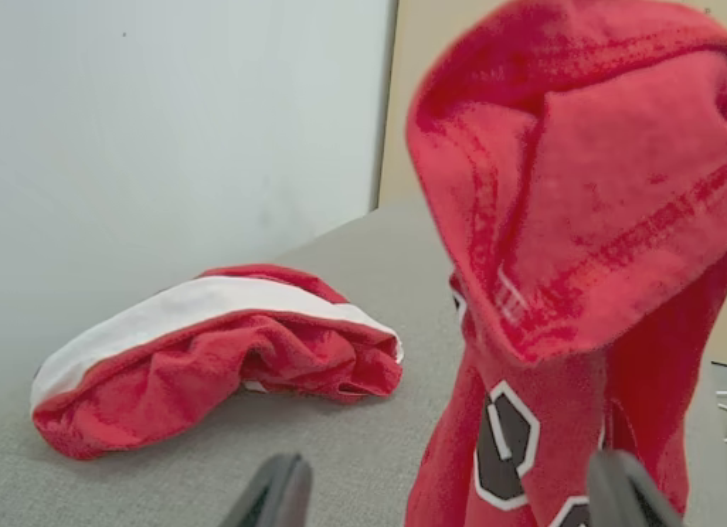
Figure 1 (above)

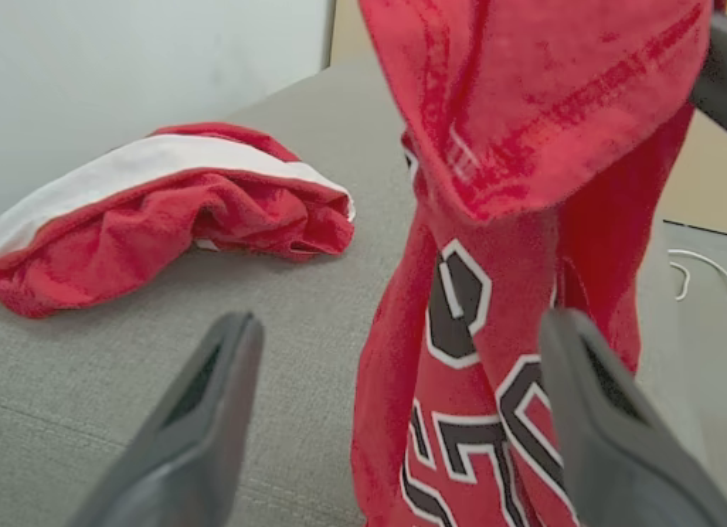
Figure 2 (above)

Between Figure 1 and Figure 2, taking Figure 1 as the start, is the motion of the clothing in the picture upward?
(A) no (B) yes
B
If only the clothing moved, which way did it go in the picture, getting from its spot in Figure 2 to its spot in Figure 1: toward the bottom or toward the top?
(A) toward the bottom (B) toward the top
A
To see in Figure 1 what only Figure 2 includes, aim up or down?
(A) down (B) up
A
